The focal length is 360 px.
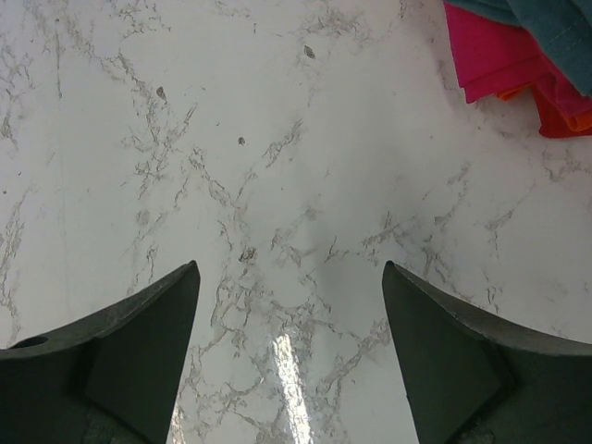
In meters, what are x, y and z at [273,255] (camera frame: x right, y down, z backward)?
(-0.014, 0.021, -0.235)

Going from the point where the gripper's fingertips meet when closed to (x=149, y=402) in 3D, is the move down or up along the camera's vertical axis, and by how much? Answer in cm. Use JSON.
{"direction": "down", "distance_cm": 2.9}

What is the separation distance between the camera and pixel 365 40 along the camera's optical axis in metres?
0.247

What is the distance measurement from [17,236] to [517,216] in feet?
1.281

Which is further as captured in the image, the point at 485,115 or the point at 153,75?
the point at 153,75

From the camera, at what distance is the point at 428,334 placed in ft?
0.329

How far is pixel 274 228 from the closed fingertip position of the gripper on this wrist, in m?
0.092

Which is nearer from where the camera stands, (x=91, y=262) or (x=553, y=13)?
(x=553, y=13)

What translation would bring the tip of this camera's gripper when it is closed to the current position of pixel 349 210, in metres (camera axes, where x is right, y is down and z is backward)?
(0.036, -0.028, -0.076)

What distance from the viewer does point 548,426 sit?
0.188 ft

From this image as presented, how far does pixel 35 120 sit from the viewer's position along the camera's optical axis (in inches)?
13.66

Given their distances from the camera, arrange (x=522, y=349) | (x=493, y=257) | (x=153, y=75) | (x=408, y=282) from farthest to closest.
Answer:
(x=153, y=75)
(x=493, y=257)
(x=408, y=282)
(x=522, y=349)

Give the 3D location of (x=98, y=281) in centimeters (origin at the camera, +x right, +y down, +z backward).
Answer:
(-15.2, 4.6, -27.8)

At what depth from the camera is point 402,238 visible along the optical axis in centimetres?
21.1

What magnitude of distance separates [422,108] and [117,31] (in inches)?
11.42

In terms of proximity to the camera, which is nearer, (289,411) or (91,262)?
(289,411)

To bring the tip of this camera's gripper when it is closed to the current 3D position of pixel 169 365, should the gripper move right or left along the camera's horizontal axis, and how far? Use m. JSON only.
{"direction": "left", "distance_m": 0.038}

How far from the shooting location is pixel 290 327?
221mm

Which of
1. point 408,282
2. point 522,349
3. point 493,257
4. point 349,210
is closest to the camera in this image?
point 522,349

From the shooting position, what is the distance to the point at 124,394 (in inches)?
3.35

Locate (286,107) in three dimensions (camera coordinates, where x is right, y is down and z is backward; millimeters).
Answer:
(-6, -82, -256)

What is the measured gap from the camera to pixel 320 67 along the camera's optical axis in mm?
254

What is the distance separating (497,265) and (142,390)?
0.585ft

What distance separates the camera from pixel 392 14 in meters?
0.244

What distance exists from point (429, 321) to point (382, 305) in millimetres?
109

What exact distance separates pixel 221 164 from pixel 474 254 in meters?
0.176

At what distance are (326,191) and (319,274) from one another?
0.172ft
